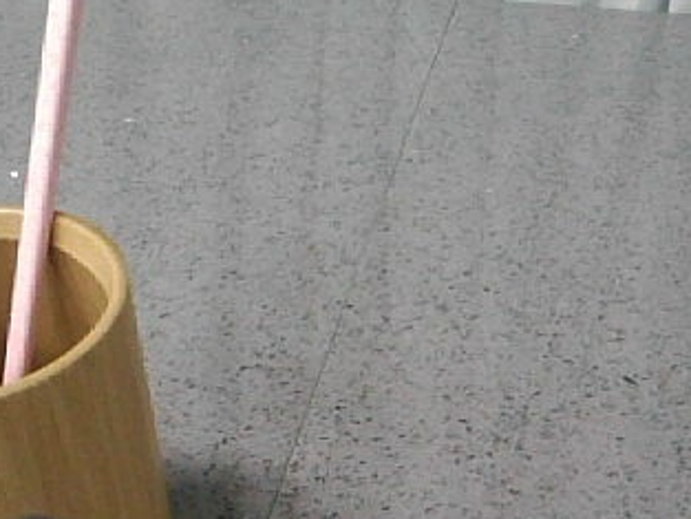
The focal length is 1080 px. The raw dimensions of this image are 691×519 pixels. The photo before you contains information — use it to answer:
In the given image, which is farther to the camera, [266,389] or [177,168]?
[177,168]

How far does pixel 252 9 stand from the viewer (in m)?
0.728

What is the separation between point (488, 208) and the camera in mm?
537

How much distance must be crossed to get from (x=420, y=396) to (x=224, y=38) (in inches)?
13.58

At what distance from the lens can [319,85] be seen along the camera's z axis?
0.644 metres

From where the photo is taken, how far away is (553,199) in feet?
1.776

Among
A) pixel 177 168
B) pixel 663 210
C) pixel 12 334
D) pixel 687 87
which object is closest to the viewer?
pixel 12 334

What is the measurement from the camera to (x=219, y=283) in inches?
19.39

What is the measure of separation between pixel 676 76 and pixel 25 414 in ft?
1.620

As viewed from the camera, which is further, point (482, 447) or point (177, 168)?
point (177, 168)

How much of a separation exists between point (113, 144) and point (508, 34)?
0.862 feet

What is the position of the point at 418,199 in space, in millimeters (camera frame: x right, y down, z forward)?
(37, -30, 544)

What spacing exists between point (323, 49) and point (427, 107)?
96 millimetres

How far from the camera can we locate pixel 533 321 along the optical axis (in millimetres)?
466

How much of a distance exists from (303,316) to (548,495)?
5.44 inches

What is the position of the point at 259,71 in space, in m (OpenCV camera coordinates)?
(-0.052, -0.113, 0.658)

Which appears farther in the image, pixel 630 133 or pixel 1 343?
pixel 630 133

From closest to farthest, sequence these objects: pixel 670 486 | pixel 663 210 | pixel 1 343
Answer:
pixel 1 343 < pixel 670 486 < pixel 663 210

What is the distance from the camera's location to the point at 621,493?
1.274 feet

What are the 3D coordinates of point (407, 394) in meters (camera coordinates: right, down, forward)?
(0.025, 0.054, 0.432)

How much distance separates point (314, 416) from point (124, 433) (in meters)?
0.144

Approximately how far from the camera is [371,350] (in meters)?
0.454

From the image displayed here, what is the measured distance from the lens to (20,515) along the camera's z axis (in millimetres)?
272
